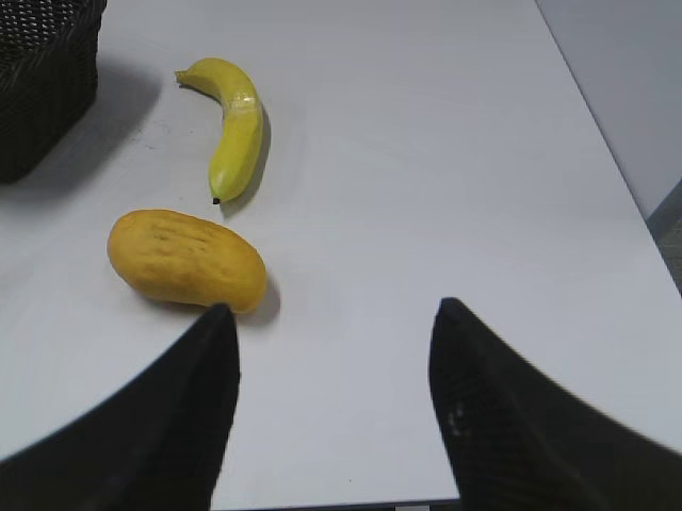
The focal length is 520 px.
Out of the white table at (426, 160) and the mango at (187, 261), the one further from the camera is the white table.
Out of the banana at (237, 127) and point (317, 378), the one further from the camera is the banana at (237, 127).
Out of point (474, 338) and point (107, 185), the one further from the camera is point (107, 185).
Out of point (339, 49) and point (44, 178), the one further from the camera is point (339, 49).
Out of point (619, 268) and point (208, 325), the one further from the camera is point (619, 268).
